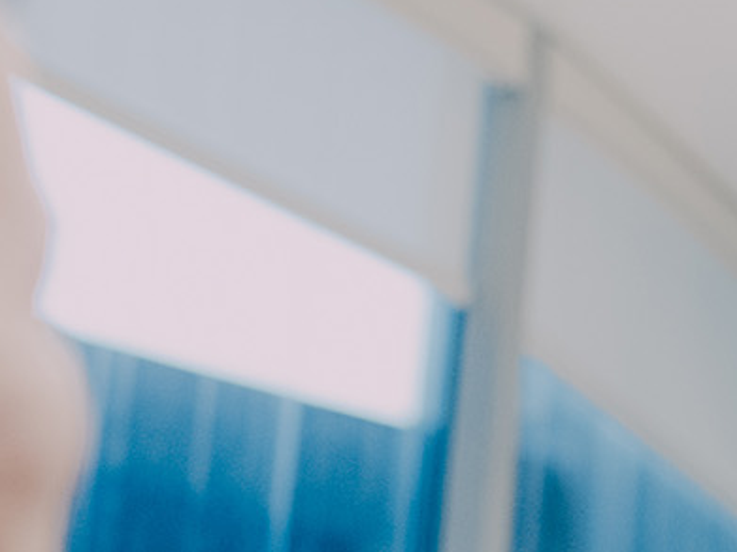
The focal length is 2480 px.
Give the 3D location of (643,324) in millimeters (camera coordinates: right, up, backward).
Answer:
(575, -101, -5170)

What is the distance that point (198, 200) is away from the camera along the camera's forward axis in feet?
12.9

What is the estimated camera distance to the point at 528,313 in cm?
467

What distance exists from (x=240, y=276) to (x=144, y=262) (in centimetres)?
27

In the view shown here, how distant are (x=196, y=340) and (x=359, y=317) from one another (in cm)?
50

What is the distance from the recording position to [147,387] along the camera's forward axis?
3.78 metres

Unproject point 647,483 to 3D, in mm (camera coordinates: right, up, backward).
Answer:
(585, -435, -5179)

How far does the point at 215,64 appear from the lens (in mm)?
4021

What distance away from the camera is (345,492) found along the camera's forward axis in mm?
4215

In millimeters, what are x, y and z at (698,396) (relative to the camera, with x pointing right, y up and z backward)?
(724, -264, -5414)

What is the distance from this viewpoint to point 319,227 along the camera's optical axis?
166 inches

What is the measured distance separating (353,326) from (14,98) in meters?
3.84

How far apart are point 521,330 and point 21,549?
4.15m

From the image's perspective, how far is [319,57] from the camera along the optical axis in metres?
4.27

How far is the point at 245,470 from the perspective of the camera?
3972mm

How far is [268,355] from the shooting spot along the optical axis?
4.08 meters

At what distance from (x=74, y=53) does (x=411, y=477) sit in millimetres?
1086
